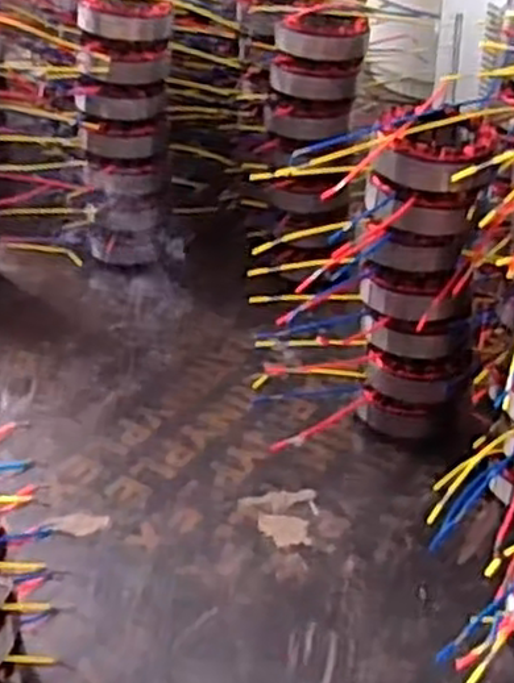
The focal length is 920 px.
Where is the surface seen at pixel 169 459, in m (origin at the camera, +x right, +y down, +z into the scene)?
(-0.067, 0.091, 0.726)

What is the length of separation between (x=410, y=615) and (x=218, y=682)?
13.0 cm

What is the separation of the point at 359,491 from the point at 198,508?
120 millimetres

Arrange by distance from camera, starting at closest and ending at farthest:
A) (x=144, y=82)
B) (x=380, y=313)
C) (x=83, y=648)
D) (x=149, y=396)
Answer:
(x=83, y=648) < (x=380, y=313) < (x=149, y=396) < (x=144, y=82)

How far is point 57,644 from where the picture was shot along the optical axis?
22.89 inches

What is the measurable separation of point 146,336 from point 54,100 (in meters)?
0.25

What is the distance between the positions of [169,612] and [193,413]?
0.21 meters

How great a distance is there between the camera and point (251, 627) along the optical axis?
592mm

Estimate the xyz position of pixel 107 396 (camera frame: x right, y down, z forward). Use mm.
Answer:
(-124, 46, 789)

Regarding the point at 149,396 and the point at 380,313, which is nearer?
the point at 380,313

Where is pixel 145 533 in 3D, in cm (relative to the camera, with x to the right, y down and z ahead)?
(-7.6, 13.4, 66.0)

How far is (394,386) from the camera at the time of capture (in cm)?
71.3

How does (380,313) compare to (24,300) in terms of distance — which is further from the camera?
(24,300)

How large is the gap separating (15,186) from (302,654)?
532mm

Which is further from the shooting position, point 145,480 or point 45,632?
point 145,480

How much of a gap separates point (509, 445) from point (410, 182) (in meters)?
0.20

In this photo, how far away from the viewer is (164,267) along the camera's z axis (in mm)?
961

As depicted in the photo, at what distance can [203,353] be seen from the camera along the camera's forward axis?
84.0 cm

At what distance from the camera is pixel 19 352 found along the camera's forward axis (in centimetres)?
84.1

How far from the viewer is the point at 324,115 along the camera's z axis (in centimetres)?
85.7

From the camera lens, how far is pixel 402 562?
0.63 m

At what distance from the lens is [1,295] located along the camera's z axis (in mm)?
923

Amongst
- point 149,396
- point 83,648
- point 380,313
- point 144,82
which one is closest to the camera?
point 83,648
